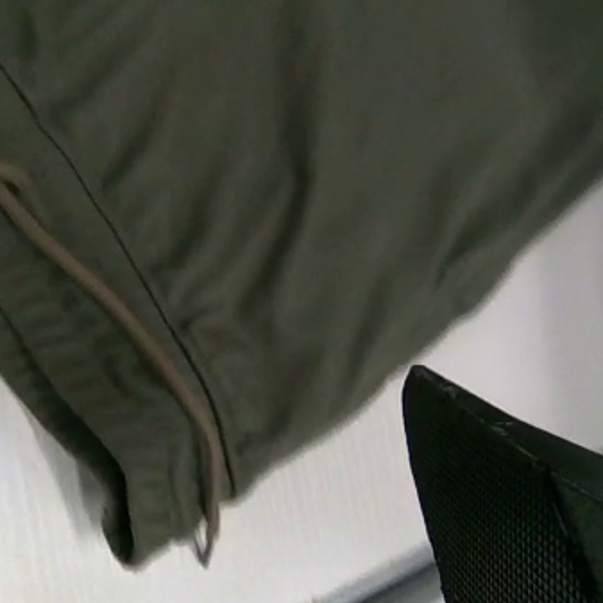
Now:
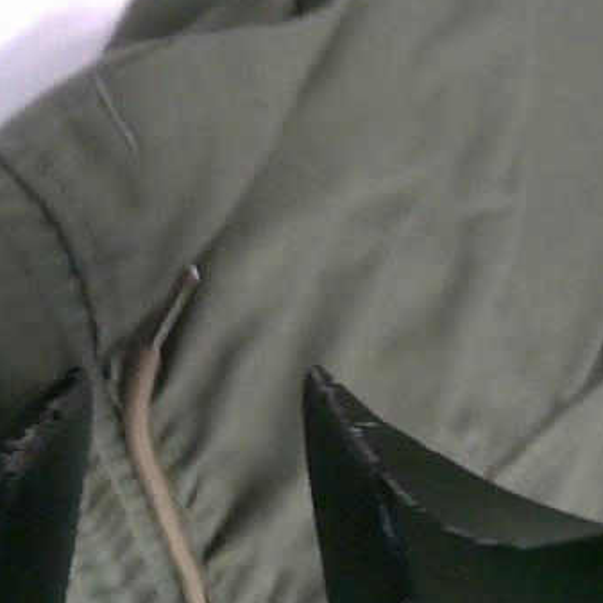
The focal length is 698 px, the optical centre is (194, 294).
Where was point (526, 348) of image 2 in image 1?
out of view
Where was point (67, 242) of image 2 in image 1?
out of view
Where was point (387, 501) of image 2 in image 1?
on the gripper
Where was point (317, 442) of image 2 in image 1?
on the gripper
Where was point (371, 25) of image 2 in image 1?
out of view
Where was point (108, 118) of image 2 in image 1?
out of view
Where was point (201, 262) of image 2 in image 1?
out of view
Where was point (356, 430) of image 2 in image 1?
on the gripper
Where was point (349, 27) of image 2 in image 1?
out of view
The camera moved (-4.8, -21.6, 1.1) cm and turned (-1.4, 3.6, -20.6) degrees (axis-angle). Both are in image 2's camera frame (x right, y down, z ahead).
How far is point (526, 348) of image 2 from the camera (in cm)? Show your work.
In image 1: out of view, so can't triangulate
Estimated depth ≈ 26.9 cm
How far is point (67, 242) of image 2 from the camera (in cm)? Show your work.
In image 1: out of view, so can't triangulate
Estimated depth ≈ 13.8 cm
